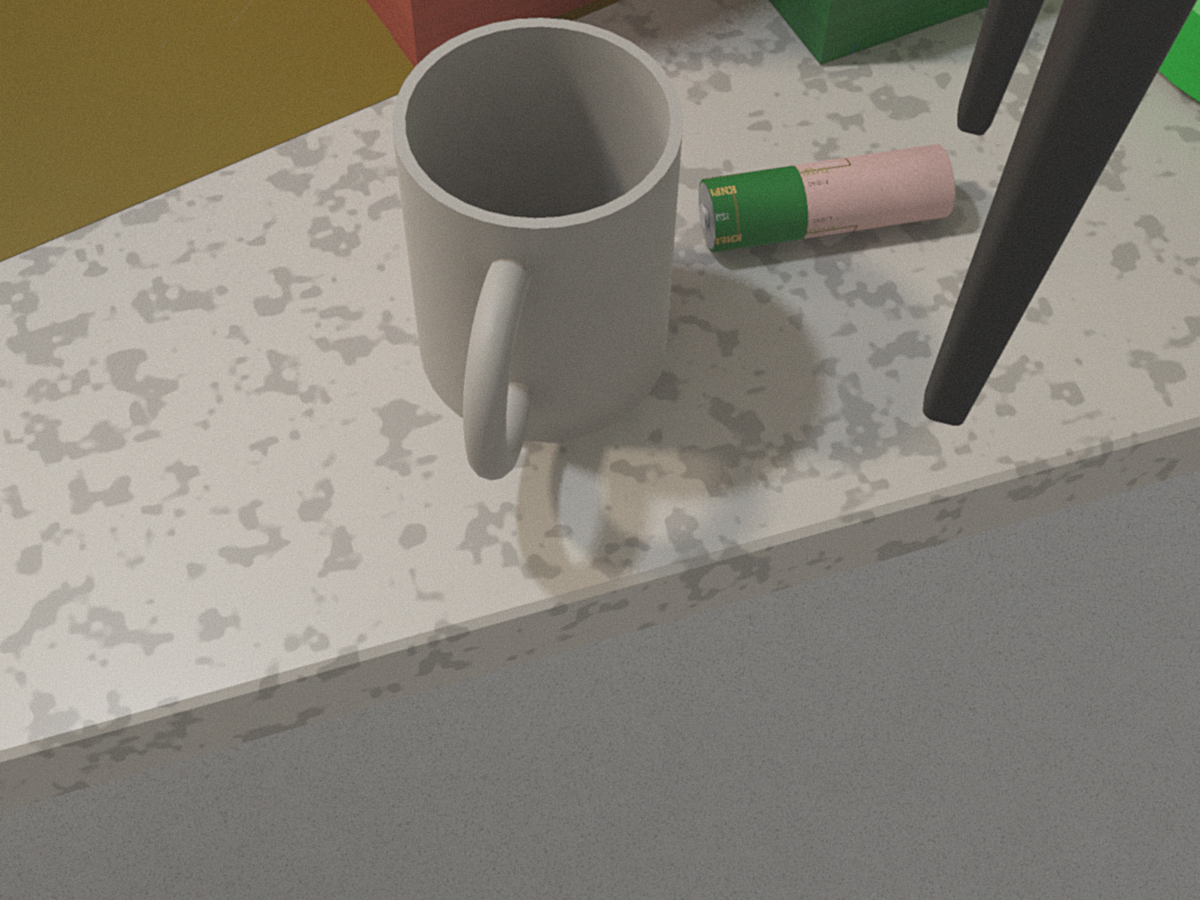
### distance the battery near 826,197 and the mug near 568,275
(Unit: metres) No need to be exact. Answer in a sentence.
The actual distance between the battery near 826,197 and the mug near 568,275 is close to 0.11 m.

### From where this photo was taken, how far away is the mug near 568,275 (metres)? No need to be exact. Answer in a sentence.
The camera is separated from the mug near 568,275 by 0.39 m.

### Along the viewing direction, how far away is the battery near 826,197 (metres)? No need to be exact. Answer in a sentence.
In this image, the depth of the battery near 826,197 is roughly 0.47 m.

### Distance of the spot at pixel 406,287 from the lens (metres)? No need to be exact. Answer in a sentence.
In camera coordinates, the spot at pixel 406,287 has a depth of 0.48 m.

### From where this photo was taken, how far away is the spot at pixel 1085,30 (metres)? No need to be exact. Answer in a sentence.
In this image, the depth of the spot at pixel 1085,30 is roughly 0.17 m.

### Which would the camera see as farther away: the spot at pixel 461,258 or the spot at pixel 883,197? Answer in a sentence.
In this photo, of the spot at pixel 461,258 and the spot at pixel 883,197, the more distant one is the spot at pixel 883,197.

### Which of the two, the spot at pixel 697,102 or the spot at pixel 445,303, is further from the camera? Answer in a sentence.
Between the spot at pixel 697,102 and the spot at pixel 445,303, the one lying at greater depth is the spot at pixel 697,102.

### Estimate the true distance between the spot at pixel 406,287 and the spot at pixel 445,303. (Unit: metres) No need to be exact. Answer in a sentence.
The segment joining the spot at pixel 406,287 and the spot at pixel 445,303 has a length of 0.07 m.

